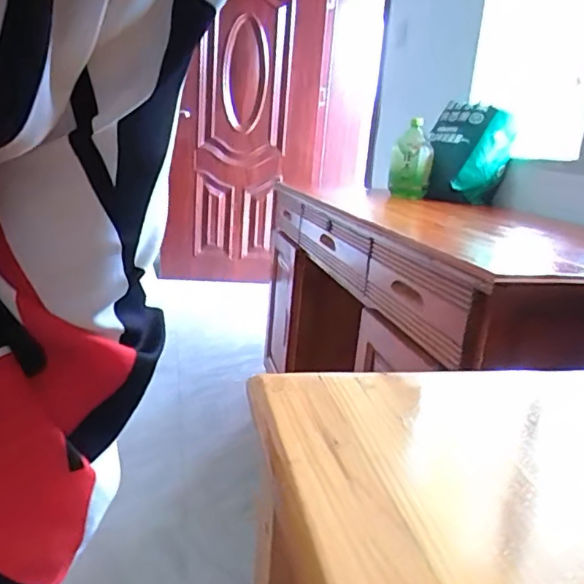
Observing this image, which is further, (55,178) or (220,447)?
(220,447)

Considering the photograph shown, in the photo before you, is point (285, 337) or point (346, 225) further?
point (285, 337)

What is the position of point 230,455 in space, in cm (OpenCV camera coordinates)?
(-16.3, 43.1, 140.1)

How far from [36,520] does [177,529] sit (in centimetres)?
104.3

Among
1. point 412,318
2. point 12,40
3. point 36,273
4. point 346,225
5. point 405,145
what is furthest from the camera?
point 405,145

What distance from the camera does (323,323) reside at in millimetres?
1351

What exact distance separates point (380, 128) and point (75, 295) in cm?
191.7

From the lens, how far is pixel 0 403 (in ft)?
0.777

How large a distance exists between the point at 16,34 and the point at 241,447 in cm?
136.9

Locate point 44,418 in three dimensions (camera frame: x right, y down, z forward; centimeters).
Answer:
(-11.1, 5.7, 23.8)

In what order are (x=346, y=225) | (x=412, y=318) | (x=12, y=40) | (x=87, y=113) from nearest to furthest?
(x=12, y=40), (x=87, y=113), (x=412, y=318), (x=346, y=225)

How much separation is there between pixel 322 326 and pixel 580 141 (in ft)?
2.356

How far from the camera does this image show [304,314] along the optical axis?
1.381m

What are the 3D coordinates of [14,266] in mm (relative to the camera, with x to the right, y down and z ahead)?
(-117, -11, 225)

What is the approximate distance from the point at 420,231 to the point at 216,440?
78.0 centimetres

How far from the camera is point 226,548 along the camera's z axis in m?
1.129

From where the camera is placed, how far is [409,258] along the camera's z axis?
0.736 meters

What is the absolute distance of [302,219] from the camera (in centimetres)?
127.8

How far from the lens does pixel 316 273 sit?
1.391 meters

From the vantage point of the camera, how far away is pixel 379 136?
2008 mm

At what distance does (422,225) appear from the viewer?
1288 millimetres

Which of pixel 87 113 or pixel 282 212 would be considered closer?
pixel 87 113

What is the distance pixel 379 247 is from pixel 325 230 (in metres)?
0.283
